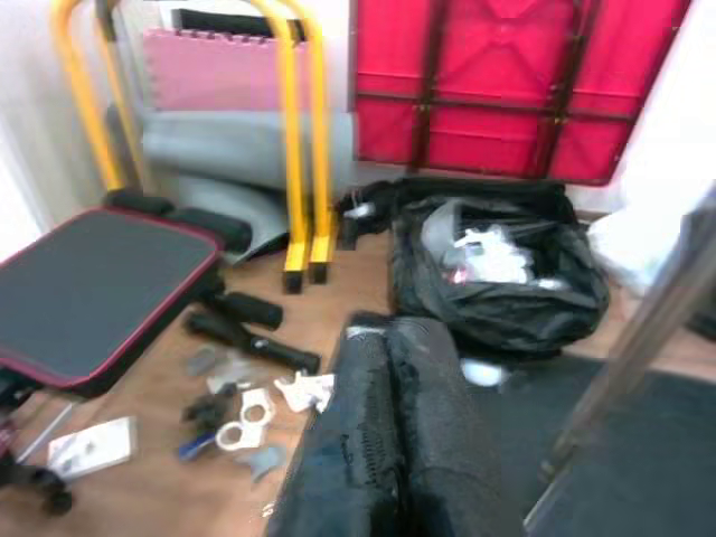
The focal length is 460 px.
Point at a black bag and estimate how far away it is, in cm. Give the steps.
Pixel: (530, 321)
Edge pixels: (392, 266), (601, 273)
Apparent size = √((601 − 392)² + (273 − 266)²) = 209 px
Physical size ≈ 47.7 cm
Depth = focal length × physical size / apparent size = 460 × 47.7 / 209 = 105.0 cm
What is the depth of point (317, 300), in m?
1.247
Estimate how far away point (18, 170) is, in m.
0.963
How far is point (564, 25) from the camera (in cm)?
117.4
